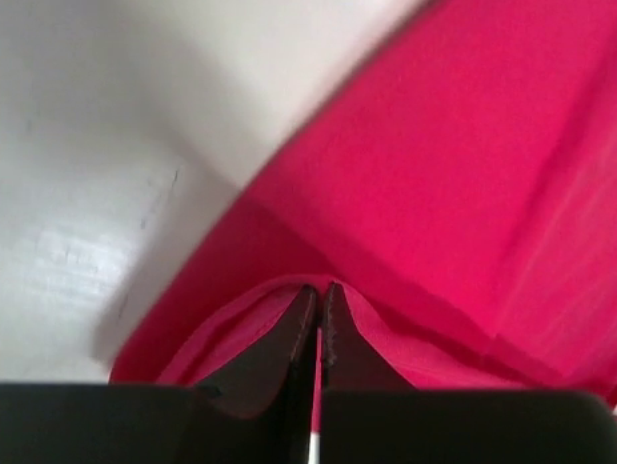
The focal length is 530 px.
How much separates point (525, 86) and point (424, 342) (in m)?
0.139

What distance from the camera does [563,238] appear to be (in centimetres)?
29.5

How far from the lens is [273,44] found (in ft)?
0.479

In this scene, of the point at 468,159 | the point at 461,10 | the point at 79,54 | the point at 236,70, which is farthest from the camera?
the point at 468,159

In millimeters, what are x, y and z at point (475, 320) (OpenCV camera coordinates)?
(96, 51, 294)

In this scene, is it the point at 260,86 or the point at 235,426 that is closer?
the point at 235,426

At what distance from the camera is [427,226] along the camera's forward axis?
0.226 meters

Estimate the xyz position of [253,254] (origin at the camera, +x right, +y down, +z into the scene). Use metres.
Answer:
(-0.018, 0.008, 0.181)

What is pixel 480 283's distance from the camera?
275 millimetres

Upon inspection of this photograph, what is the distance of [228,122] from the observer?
151 millimetres

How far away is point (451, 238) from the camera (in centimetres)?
24.1

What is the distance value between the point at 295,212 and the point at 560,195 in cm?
15.4

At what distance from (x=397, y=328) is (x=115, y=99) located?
0.572 feet

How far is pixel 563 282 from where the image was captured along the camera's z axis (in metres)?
0.333

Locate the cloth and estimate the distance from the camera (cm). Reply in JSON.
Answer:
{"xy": [543, 163], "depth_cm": 24.5}

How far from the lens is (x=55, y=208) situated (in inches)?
5.43

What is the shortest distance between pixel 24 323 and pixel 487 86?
0.576 ft

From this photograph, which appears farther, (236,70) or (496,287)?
(496,287)
